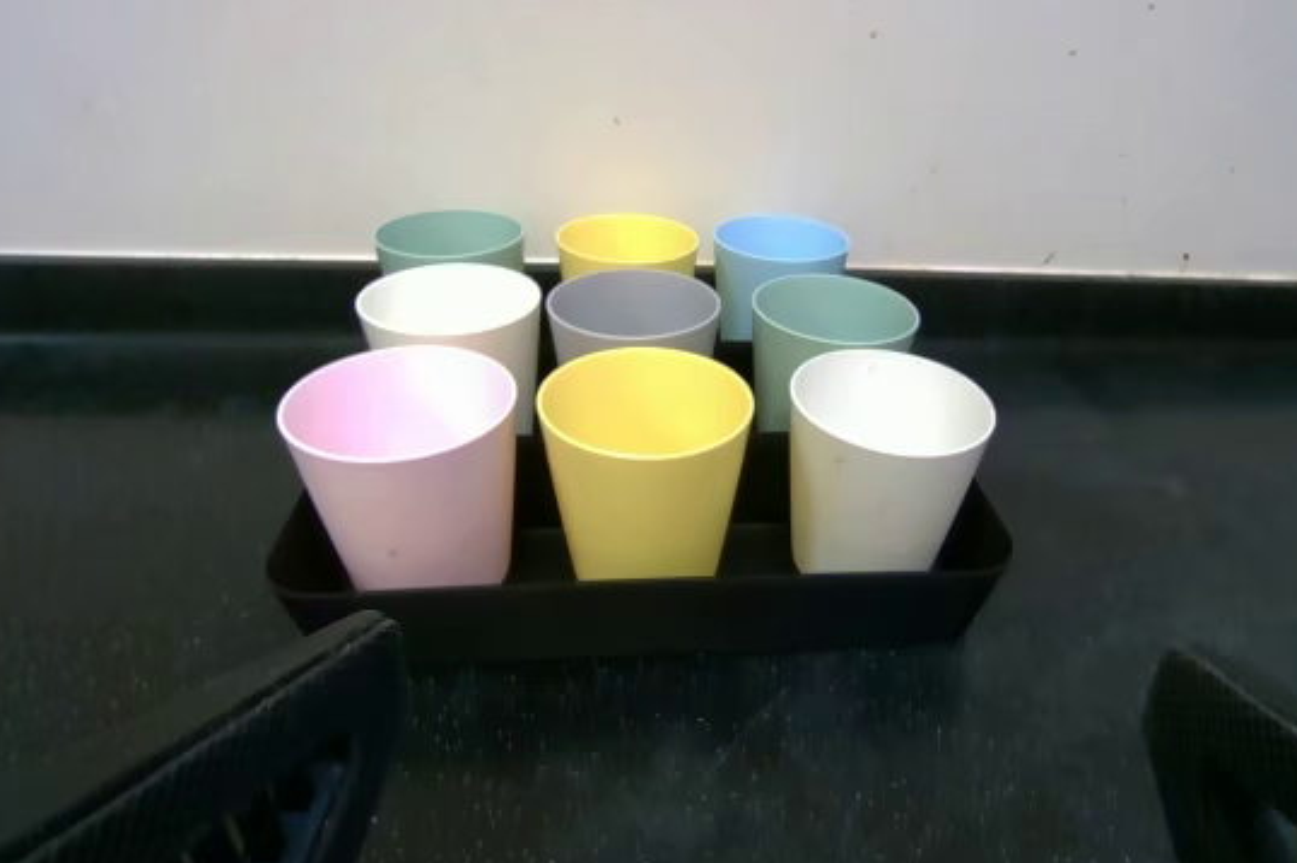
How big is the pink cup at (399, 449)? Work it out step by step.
Actual size: about 9.1 cm
Endpoints: (394, 349), (407, 587)
Apparent size = sqrt((407 - 394)^2 + (587 - 349)^2) = 238 px
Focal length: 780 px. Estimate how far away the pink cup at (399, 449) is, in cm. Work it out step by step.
Distance from the camera = focal length * actual size / apparent size = 780 * 9.1 / 238 = 29.8 cm
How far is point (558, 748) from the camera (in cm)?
26.3
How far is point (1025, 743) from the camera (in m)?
0.275
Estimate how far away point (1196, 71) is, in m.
0.481
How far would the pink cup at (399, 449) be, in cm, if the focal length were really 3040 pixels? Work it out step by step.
Distance from the camera = focal length * actual size / apparent size = 3040 * 9.1 / 238 = 116.2 cm
